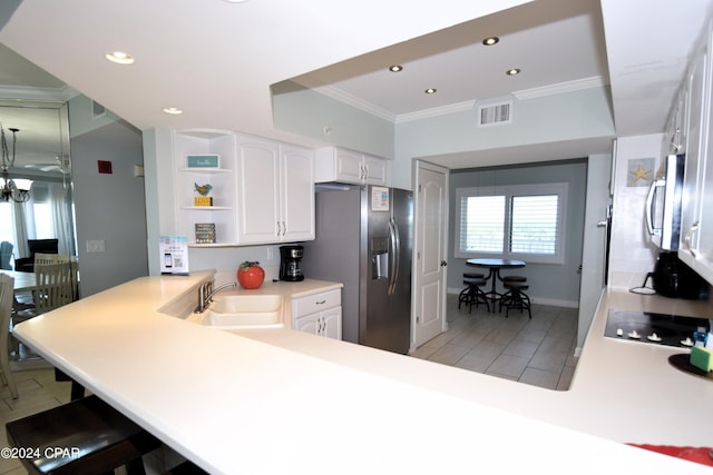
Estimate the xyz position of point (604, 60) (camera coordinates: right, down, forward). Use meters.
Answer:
(1.68, -1.20, 2.36)

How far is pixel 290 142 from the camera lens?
9.98 feet

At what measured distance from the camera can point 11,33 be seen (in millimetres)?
1262

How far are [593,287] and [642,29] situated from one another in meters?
3.01

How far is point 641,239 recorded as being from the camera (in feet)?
8.70

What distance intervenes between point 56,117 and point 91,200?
0.89 metres

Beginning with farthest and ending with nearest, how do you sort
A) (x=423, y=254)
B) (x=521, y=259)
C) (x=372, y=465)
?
(x=521, y=259)
(x=423, y=254)
(x=372, y=465)

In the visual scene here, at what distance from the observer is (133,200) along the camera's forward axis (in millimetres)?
4023

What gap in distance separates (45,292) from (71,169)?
1280 mm

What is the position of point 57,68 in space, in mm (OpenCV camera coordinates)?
(-1340, -758, 1558)

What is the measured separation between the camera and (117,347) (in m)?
1.20

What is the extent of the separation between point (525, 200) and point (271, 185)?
4873 millimetres

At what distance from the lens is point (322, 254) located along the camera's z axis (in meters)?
3.35

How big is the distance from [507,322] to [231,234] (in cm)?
408

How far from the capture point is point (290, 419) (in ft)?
2.52

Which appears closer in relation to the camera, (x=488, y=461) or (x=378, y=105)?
(x=488, y=461)

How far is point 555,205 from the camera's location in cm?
587

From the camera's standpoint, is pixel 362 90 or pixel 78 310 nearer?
pixel 78 310

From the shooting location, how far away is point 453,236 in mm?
6812

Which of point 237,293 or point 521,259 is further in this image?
point 521,259

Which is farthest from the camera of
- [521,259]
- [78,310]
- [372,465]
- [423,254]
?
[521,259]

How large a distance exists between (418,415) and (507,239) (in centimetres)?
611

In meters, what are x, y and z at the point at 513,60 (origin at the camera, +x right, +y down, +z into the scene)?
(1.08, -1.23, 2.41)
